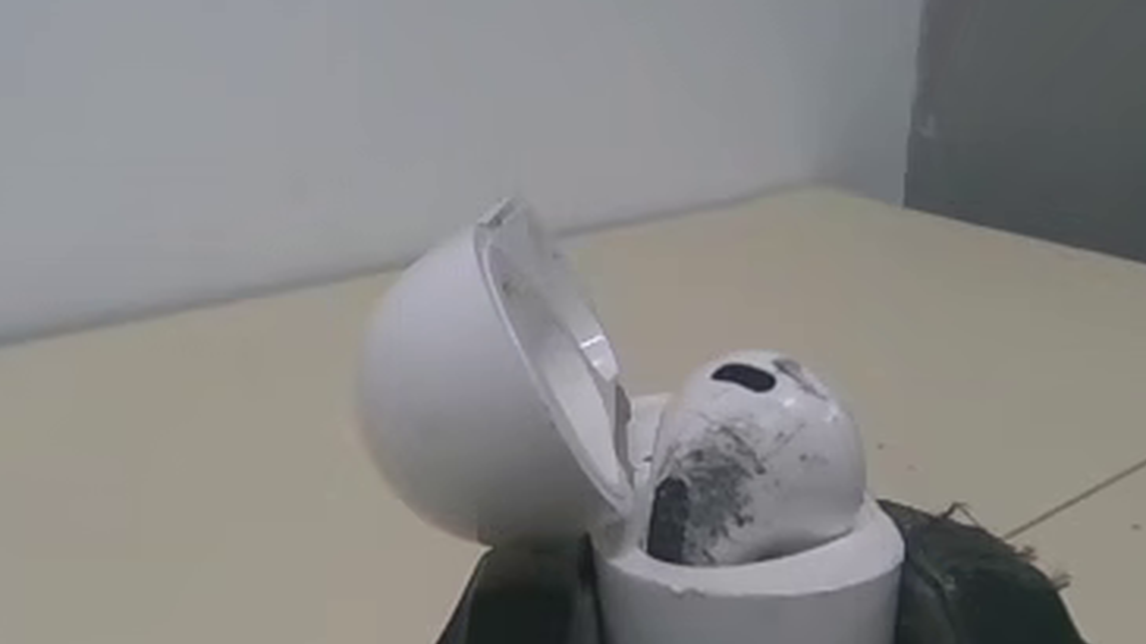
Which side of the frame, left or right, would you cut away to lose the earbud at 758,466 while keeping the lid?
right

Would moving the lid rightward in the camera view bring it horizontally closer to the earbud at 758,466?
yes

